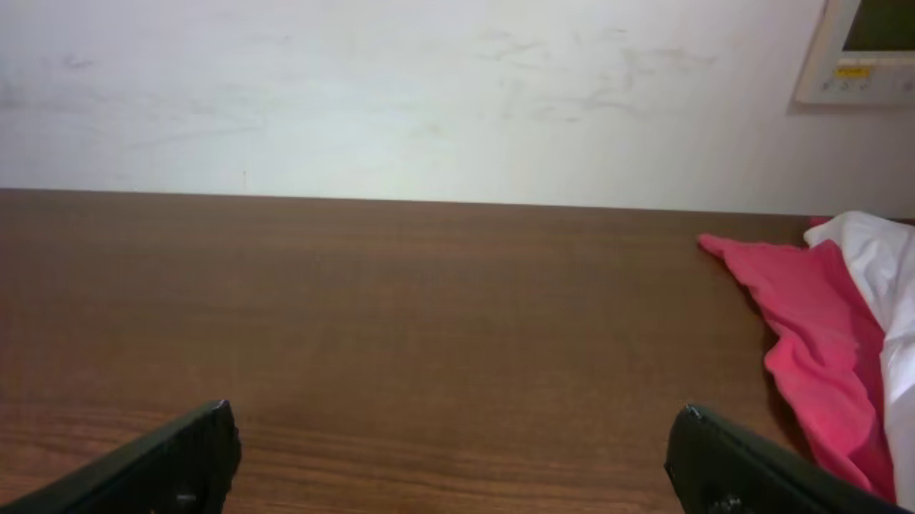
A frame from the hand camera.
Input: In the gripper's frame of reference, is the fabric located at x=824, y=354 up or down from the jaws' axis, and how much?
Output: down: 14.1 centimetres
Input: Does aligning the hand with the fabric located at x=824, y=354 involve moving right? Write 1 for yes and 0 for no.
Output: 1
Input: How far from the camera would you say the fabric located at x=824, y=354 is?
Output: 34.6 centimetres
